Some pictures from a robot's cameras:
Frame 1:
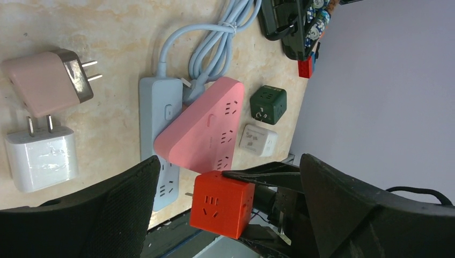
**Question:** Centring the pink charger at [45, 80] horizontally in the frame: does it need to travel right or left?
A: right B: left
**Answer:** A

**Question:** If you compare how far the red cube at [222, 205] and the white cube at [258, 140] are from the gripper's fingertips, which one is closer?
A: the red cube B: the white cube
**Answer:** A

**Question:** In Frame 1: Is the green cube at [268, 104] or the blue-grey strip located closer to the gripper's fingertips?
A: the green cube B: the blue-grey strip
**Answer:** B

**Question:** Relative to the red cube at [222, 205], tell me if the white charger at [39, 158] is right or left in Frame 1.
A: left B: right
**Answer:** A

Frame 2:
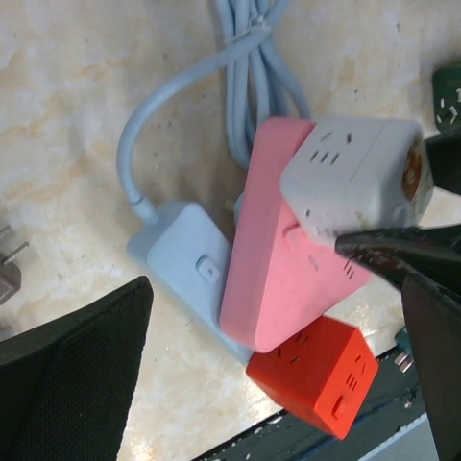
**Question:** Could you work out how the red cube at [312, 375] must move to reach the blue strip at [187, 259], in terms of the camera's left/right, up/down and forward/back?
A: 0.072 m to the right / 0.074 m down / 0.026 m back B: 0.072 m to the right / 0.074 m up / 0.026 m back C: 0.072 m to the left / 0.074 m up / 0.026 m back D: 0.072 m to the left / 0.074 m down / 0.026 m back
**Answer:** C

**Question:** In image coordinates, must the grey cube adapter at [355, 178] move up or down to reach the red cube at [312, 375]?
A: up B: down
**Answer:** B

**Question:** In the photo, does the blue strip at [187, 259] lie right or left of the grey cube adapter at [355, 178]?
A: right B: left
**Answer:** B

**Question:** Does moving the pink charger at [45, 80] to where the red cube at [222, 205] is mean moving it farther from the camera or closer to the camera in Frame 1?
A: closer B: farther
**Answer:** B

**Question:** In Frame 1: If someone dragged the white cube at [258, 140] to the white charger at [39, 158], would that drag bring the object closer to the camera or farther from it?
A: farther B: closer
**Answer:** B

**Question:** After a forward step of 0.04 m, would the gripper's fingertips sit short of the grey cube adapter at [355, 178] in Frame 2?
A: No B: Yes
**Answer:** B

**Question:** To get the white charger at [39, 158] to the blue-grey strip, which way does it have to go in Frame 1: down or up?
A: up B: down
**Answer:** A

